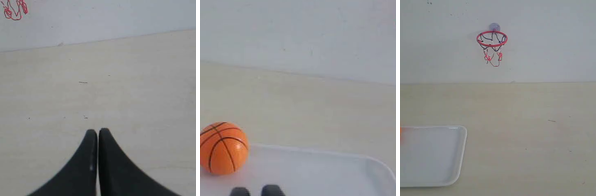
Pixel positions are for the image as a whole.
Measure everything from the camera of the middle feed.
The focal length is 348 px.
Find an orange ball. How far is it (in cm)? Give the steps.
Pixel: (222, 148)
Edge pixels: (222, 122), (222, 175)
Apparent size = 175 - 122 = 53 px
Actual size: about 5.8 cm
Depth = focal length * actual size / apparent size = 348 * 5.8 / 53 = 38.1 cm
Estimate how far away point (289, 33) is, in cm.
64.0
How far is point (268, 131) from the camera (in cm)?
49.6
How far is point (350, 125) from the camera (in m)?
0.542
